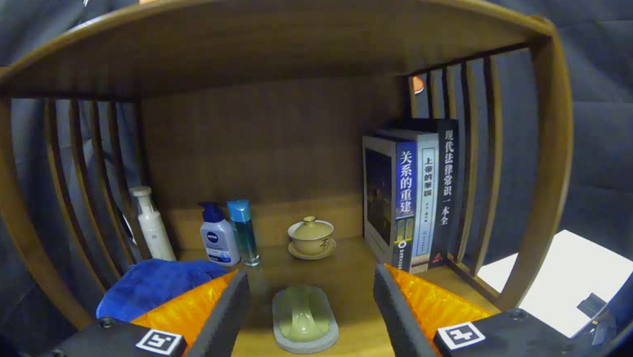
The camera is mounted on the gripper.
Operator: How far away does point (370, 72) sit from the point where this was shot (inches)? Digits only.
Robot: 17.5
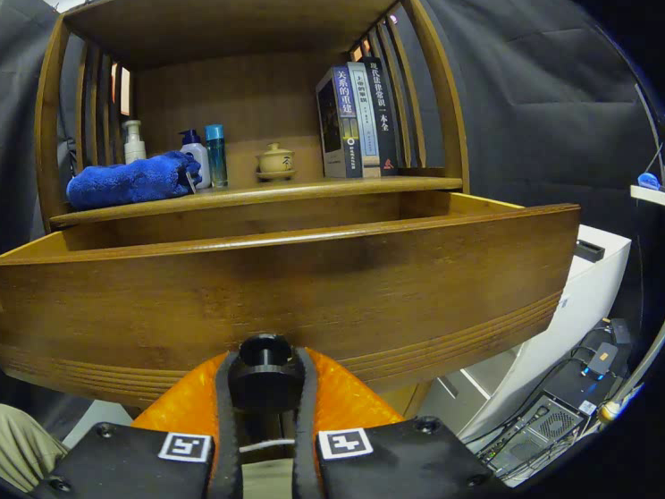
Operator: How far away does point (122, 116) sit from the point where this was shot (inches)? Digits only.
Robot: 17.2
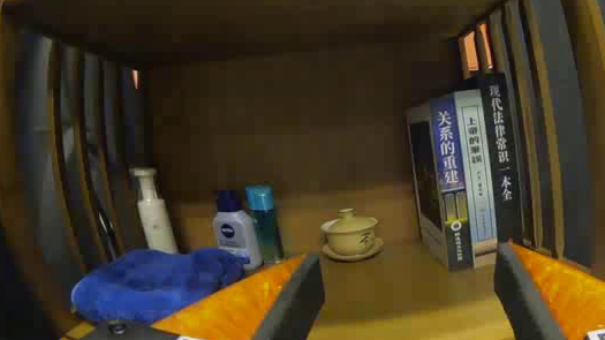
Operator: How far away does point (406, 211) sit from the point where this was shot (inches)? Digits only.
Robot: 24.2
